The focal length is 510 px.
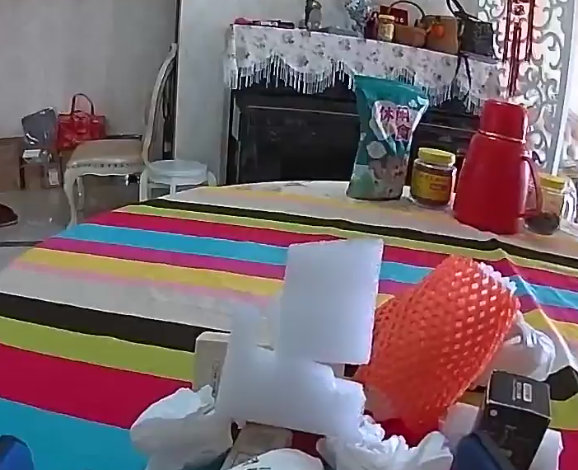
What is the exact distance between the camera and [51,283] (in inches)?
20.13

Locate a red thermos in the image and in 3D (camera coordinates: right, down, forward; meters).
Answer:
(494, 168), at (0.367, -0.125, 0.854)

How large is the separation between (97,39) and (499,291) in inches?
160.26

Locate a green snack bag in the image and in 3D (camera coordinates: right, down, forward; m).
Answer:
(384, 139), at (0.179, -0.179, 0.926)

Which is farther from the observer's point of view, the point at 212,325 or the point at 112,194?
the point at 112,194

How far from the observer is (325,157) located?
268.8cm

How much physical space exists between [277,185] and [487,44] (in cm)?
230.2

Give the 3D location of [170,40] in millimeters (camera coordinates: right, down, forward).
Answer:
(-908, -1575, 3797)

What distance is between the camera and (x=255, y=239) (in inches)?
27.59

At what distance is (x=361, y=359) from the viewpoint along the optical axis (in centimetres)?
27.4

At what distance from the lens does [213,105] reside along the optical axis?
2768 millimetres

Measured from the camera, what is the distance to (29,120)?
3678mm

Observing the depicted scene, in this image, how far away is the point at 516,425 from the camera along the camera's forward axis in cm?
24.3

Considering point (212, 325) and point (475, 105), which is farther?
point (475, 105)

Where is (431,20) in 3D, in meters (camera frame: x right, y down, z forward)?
(0.820, -1.228, 2.634)

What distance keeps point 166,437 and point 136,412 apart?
0.079 meters

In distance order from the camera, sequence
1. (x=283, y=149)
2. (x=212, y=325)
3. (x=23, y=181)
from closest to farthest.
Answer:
(x=212, y=325) → (x=283, y=149) → (x=23, y=181)

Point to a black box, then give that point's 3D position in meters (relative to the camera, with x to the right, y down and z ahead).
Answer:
(519, 420), at (0.127, 0.095, 0.242)

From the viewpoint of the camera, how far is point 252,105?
2428mm

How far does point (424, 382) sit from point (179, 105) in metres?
2.646
